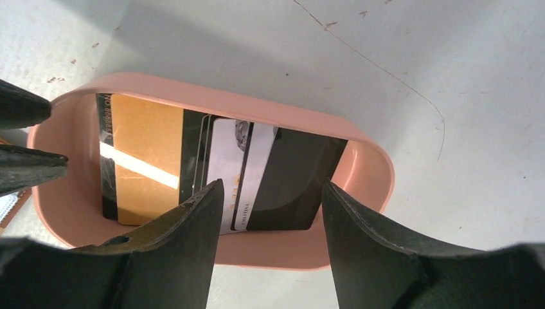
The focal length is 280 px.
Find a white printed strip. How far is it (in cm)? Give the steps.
Location: (225, 152)
Edges: (207, 174), (239, 178)
Span in the image = √((239 − 207)² + (178 − 174)²) = 32 px
Physical span ≈ 2.0 cm
Distance = focal length × physical span / span in the image = 280 × 2.0 / 32 = 17.5 cm
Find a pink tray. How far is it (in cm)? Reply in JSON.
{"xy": [67, 197], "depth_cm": 15.1}
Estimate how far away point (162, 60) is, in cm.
15.2
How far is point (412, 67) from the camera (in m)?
0.18
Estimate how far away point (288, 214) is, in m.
0.20
